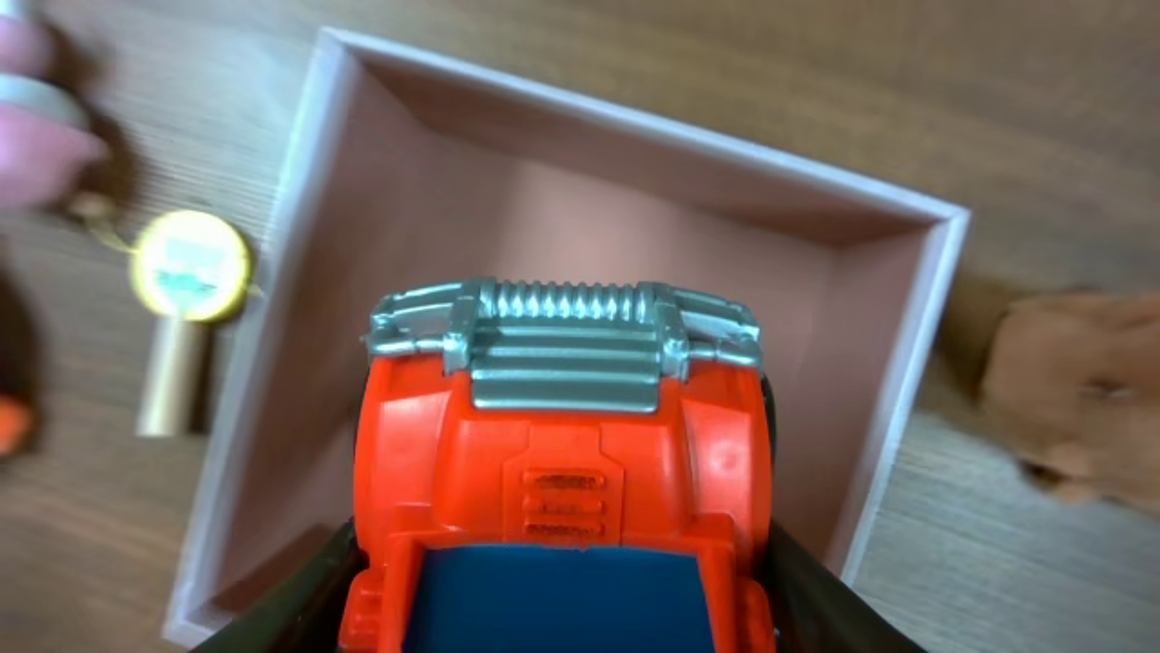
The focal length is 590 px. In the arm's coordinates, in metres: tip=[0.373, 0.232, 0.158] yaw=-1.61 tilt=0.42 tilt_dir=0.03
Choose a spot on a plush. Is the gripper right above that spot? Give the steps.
Plush: at (1070, 392)
Going straight down, the gripper lands at: (573, 540)
Error right in the picture ≈ 0.166 m
Error up in the picture ≈ 0.012 m
Picture right, in the arm's axes = (cos(yaw), sin(yaw)) = (cos(-1.61), sin(-1.61)) = (-0.039, -0.999)
Picture up, in the arm's axes = (-sin(yaw), cos(yaw)) = (0.999, -0.039)
Move = error right × picture right + error up × picture up = 0.166 × (-0.039, -0.999) + 0.012 × (0.999, -0.039) = (0.006, -0.166) m
Target = tip + move = (0.373, 0.232) + (0.006, -0.166) = (0.379, 0.066) m
Length of the move = √(0.006² + (-0.166)²) = 0.166 m
Lined up (within 0.02 m)? 0.166 ≥ 0.02, so no
